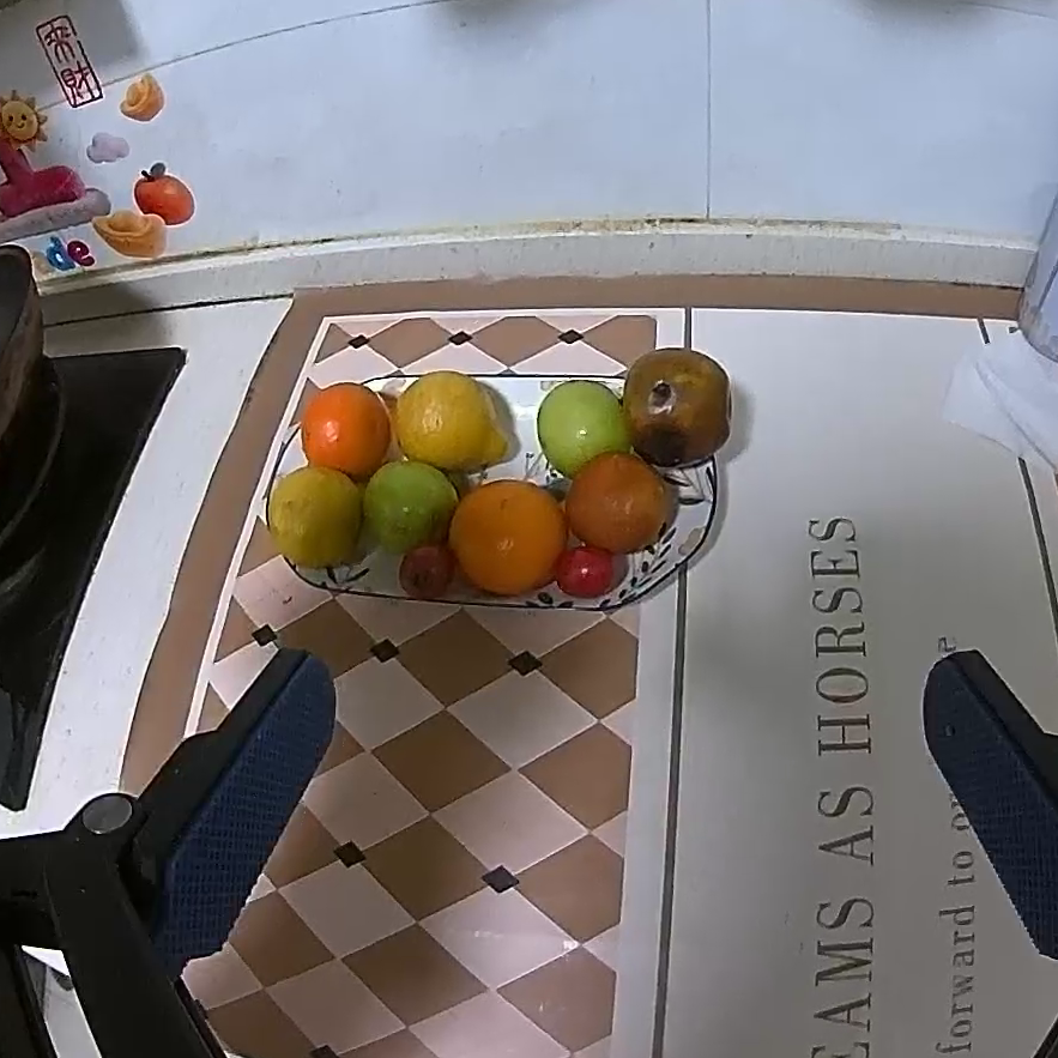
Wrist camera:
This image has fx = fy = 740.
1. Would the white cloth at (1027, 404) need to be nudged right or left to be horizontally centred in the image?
Left.
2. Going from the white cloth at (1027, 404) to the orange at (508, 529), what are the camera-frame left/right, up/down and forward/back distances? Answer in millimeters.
337 mm to the left, then 72 mm down, then 79 mm back.
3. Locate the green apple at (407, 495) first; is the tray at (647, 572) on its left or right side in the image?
Right.
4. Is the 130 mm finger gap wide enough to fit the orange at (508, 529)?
Yes.
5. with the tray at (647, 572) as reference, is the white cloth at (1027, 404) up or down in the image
Up.
